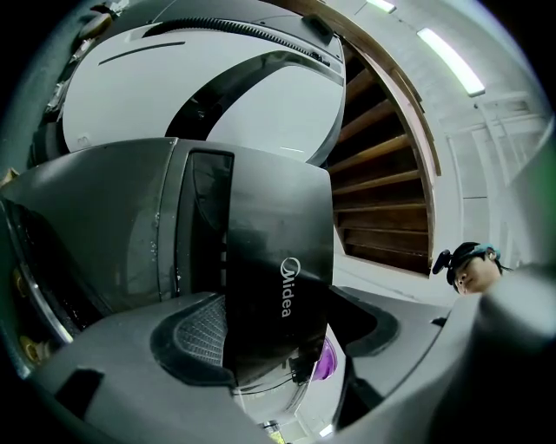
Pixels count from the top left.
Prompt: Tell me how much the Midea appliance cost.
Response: I can't tell its price from the photo.

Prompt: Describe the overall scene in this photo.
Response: A fisheye indoor view, turned on its side, shows a dark glossy Midea-branded surface in the middle, with grey gripper parts around the lower edge. A large white and black rounded object is at the upper left, and a wooden structure with slats is at the upper right. A person wearing something dark on their head is at the right, and bright lights are on the ceiling.

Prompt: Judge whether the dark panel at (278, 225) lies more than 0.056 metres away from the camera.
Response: yes

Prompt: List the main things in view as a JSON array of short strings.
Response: ["dark Midea-branded appliance", "white and black rounded object", "brown slatted wooden structure", "person with dark headwear", "ceiling lights", "purple object", "grey gripper parts"]

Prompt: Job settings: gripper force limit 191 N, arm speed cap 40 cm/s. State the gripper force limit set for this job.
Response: 191 N

